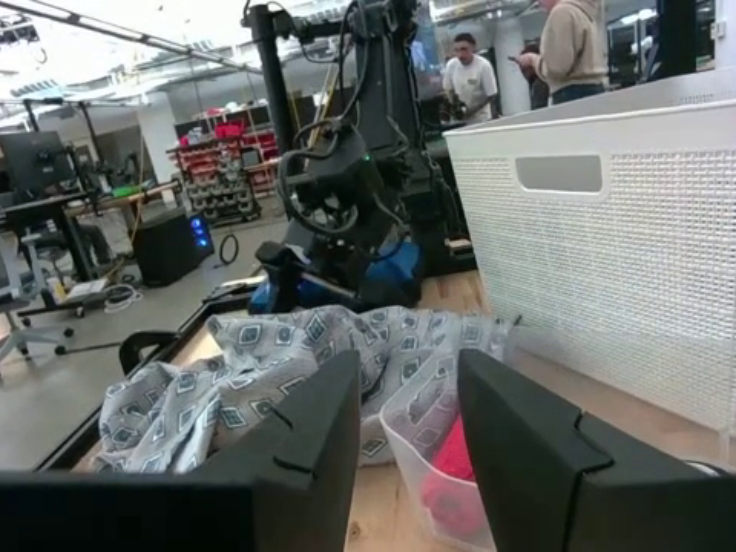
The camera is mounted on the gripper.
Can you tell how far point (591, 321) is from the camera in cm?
38.2
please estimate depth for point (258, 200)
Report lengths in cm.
582.3
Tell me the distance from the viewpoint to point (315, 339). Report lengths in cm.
38.4
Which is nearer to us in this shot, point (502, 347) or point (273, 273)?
point (502, 347)
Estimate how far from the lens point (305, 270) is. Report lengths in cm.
57.2
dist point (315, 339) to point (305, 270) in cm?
19.8
